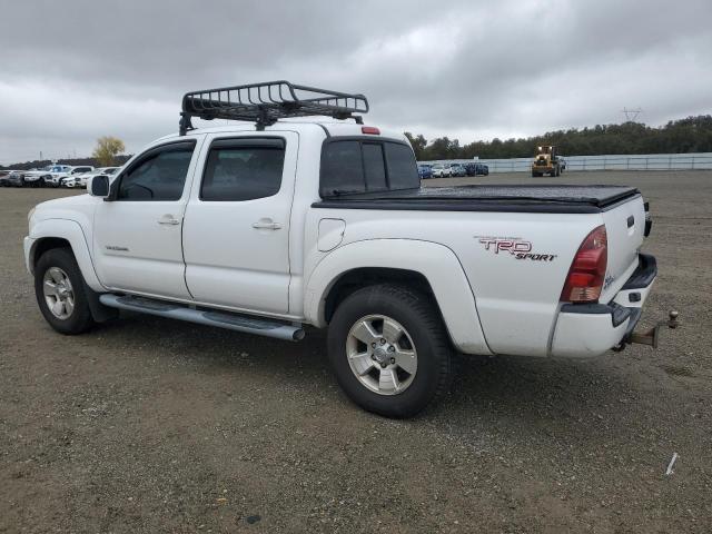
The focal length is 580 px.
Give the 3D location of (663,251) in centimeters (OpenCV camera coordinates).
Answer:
(512, -25, 965)

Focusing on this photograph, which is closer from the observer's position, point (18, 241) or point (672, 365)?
point (672, 365)

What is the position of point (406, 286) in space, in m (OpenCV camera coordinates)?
(0.33, 0.13, 3.73)

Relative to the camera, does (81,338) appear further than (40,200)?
No

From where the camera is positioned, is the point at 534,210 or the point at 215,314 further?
the point at 215,314

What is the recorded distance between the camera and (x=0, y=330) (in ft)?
19.2

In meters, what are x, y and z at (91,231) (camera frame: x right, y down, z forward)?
(-2.40, -0.32, 5.27)

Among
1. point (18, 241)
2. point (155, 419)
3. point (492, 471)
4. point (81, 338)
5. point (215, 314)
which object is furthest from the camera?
point (18, 241)

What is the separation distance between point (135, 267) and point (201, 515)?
2.68m

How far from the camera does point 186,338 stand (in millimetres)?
5555

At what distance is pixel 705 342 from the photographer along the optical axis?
5.12 metres

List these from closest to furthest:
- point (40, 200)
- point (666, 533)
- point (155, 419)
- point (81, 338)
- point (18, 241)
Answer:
point (666, 533) → point (155, 419) → point (81, 338) → point (18, 241) → point (40, 200)

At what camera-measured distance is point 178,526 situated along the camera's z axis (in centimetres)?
278

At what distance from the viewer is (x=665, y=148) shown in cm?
7756

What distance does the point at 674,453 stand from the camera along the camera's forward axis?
3355mm

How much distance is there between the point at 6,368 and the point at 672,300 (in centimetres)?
664

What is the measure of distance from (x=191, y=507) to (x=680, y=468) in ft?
8.62

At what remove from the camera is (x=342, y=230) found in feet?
12.5

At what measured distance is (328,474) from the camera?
320cm

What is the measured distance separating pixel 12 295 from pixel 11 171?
141ft

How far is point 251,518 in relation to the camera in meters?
2.83

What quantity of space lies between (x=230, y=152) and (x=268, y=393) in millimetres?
1848

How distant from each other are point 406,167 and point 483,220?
2.14 m
